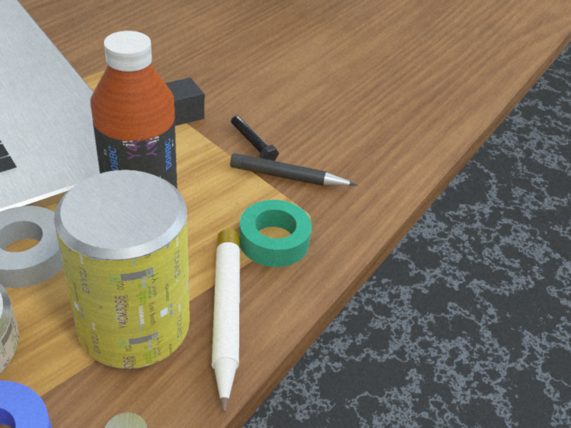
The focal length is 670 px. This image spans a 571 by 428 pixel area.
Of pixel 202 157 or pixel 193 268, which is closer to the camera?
pixel 193 268

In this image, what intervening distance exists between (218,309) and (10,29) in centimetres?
43.7

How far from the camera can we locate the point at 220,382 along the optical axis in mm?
415

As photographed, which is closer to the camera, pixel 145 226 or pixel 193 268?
pixel 145 226

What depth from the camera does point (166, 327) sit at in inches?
16.30

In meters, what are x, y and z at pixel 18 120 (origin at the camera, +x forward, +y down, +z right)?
(0.593, -0.083, -0.237)

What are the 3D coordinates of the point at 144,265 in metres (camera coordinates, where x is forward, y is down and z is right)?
(0.366, 0.028, -0.077)

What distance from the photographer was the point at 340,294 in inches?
19.48

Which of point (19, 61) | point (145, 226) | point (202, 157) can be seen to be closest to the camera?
point (145, 226)

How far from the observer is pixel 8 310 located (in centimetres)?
41.7

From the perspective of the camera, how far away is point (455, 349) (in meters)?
1.43

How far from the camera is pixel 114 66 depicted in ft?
1.44

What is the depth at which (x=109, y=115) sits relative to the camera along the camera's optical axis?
45.2 cm

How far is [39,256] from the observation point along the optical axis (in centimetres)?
46.9

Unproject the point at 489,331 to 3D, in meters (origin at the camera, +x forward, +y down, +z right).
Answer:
(1.474, 0.258, 0.450)

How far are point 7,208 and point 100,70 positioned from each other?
0.23 m

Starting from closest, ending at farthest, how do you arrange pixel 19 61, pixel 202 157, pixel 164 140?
pixel 164 140 → pixel 202 157 → pixel 19 61

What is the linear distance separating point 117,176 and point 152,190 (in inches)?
0.98

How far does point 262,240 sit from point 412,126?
238 mm

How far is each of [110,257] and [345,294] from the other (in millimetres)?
205

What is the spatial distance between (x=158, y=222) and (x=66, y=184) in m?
0.20

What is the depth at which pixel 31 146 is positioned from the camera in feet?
1.86

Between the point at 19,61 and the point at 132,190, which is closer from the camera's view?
the point at 132,190
